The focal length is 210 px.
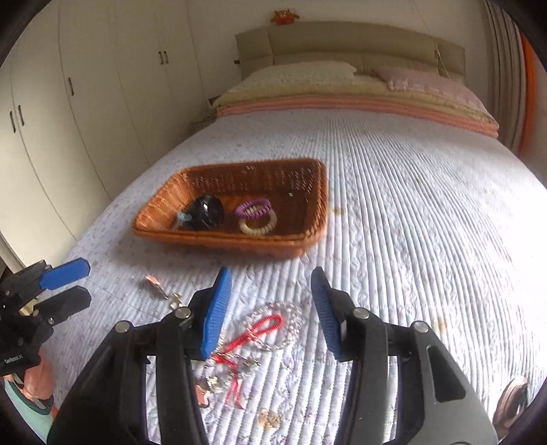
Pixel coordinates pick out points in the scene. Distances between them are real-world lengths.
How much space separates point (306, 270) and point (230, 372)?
15.0cm

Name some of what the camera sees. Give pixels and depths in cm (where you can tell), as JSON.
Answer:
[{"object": "bed", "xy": [410, 205], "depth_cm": 31.6}, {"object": "basket", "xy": [308, 192]}, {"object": "red cord", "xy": [260, 330]}, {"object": "black clip", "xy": [206, 212], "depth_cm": 28.5}, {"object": "purple band", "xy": [254, 207]}, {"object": "cream band", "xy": [258, 224]}]

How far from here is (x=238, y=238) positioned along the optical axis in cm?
22.4

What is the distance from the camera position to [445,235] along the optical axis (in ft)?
0.822

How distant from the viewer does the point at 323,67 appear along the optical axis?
931 mm

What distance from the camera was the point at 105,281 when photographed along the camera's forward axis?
27.7 centimetres

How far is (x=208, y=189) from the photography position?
1.317 feet

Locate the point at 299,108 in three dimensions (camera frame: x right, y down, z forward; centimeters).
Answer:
(14.0, -58.6, 96.7)

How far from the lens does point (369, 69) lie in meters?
1.081

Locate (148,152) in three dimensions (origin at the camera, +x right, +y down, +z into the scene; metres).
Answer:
(-0.913, -0.513, 1.291)

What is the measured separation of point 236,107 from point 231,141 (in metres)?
0.516

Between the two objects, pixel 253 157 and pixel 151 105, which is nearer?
pixel 253 157

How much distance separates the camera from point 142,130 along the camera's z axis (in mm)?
1200

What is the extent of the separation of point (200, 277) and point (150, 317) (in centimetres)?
9.3

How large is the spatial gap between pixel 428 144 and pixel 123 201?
3.127ft

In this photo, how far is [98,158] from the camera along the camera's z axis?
2.960 feet

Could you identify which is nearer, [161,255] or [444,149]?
[161,255]

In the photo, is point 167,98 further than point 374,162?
Yes
